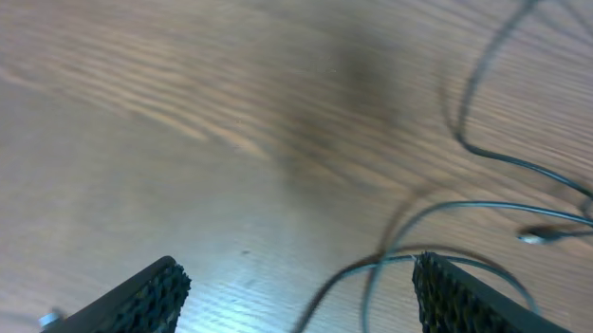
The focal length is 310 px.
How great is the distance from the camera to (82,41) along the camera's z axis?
0.981 ft

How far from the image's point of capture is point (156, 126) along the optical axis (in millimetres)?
286

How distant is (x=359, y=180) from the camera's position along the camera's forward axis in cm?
28.2

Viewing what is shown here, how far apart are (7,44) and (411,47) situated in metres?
0.395

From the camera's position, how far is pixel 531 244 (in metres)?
0.276

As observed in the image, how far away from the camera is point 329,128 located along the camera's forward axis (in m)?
0.290

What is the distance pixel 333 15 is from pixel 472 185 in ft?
0.702

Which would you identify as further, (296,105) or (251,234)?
(296,105)

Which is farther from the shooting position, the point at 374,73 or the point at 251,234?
the point at 374,73

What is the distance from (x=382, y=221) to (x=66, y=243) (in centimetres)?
27.7

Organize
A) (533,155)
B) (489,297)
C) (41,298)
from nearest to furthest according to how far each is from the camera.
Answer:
(489,297) → (41,298) → (533,155)

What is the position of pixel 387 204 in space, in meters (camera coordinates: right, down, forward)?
(0.082, 0.034, 0.279)

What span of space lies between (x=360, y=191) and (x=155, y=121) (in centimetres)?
20.0

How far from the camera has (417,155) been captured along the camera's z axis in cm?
28.8

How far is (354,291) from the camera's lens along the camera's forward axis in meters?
0.265

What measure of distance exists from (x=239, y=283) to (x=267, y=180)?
0.091 metres

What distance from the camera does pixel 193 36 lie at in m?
0.303

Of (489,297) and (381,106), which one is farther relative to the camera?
(381,106)

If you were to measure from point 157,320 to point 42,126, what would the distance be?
292mm

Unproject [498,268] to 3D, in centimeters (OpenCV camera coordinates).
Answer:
(18.0, 9.1, 27.1)

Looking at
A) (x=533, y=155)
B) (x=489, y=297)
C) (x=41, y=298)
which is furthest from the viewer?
(x=533, y=155)

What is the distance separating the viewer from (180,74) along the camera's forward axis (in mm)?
296

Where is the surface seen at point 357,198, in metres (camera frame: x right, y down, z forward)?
(0.055, 0.029, 0.279)
